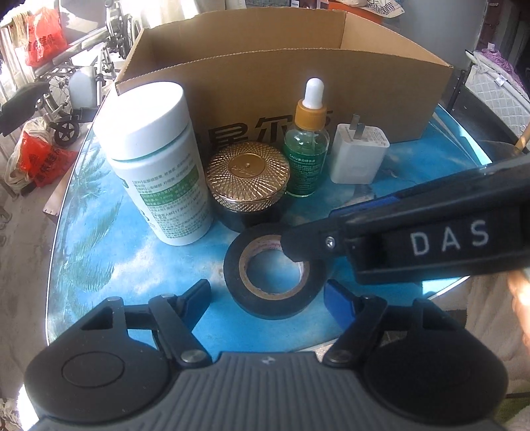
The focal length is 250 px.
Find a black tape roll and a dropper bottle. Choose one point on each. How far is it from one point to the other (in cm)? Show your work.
Black tape roll: at (262, 304), depth ≈ 14.3 cm
Dropper bottle: at (306, 144), depth ≈ 16.1 cm
Gap in the image plane ≈ 10.6 cm
Depth gap = 16.1 − 14.3 = 1.8 cm
Straight-line distance = √(gap in the image plane² + depth gap²) = √(10.6² + 1.8²) = 10.8 cm
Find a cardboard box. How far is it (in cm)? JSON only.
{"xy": [241, 66], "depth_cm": 13.2}
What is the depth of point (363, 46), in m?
0.285
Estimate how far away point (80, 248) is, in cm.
17.1
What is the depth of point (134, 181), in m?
0.113
